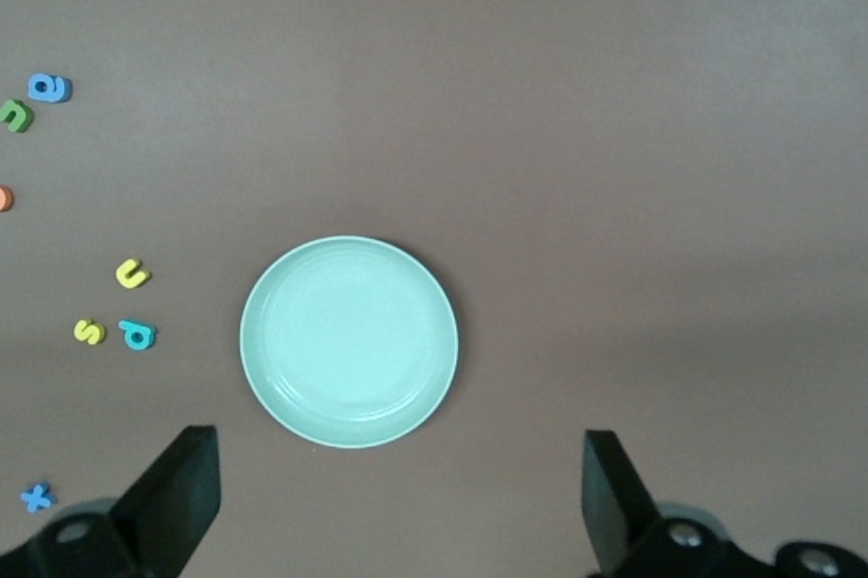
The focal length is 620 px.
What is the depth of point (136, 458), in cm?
60.4
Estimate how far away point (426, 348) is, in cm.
57.6
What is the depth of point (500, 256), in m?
0.573
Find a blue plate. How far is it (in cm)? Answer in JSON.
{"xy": [349, 329], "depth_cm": 57.9}
